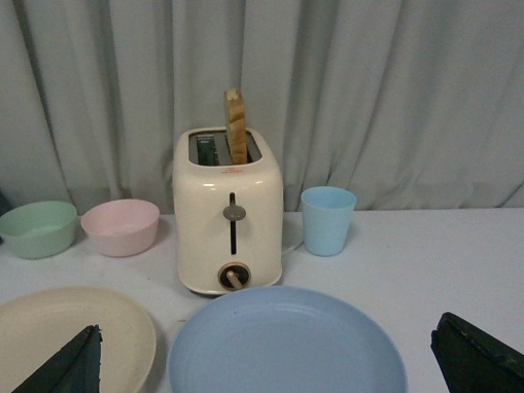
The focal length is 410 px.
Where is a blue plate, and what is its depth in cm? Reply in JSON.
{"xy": [286, 374], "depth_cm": 40.9}
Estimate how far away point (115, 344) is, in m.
0.446
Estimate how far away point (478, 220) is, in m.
0.682
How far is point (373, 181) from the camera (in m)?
0.684
